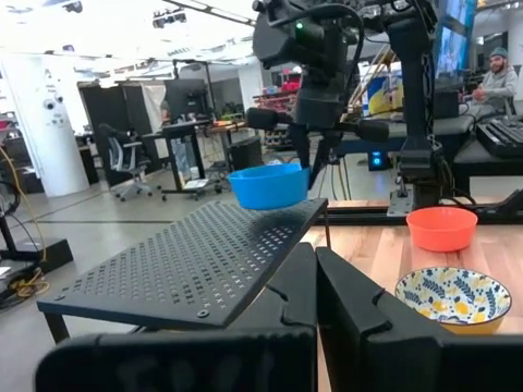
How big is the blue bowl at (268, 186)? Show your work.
Physical size ≈ 10.9 cm
Edge pixels: (234, 192), (308, 181)
Size in pixels = √((308 − 234)² + (192 − 181)²) = 75 px
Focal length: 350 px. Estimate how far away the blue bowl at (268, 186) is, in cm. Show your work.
Distance from the camera = focal length × physical size / size in pixels = 350 × 10.9 / 75 = 50.9 cm
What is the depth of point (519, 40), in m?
3.850
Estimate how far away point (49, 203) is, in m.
4.543
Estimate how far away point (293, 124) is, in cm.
47.1
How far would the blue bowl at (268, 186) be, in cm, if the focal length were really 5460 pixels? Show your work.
Distance from the camera = focal length × physical size / size in pixels = 5460 × 10.9 / 75 = 793.5 cm
